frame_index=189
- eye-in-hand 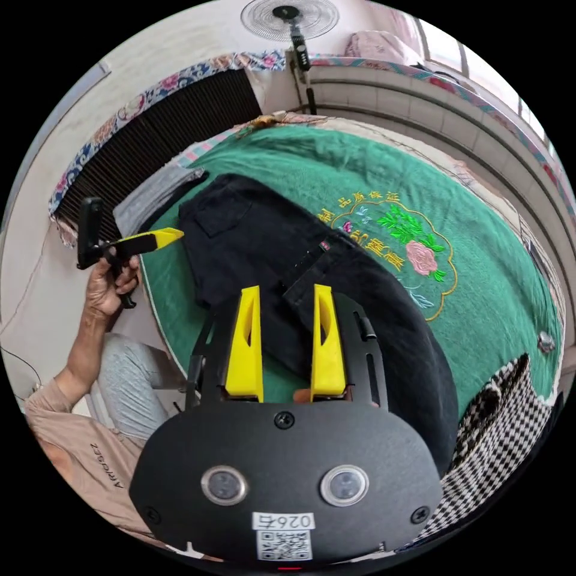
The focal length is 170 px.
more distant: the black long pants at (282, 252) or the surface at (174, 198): The surface at (174, 198)
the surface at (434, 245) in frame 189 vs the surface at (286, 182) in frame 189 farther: The surface at (286, 182) in frame 189
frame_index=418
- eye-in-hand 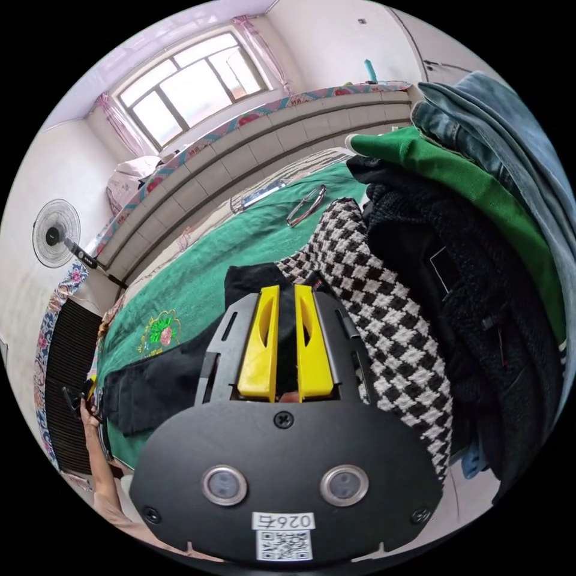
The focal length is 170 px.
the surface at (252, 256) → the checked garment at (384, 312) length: 38 cm
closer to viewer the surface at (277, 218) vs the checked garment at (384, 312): The checked garment at (384, 312)
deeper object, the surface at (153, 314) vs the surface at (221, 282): The surface at (153, 314)
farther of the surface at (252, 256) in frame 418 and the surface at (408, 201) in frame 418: The surface at (252, 256) in frame 418
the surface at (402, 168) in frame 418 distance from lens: 13 cm
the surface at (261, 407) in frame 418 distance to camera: 5 cm
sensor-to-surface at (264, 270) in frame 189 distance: 31 cm
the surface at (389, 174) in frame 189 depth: 34 cm
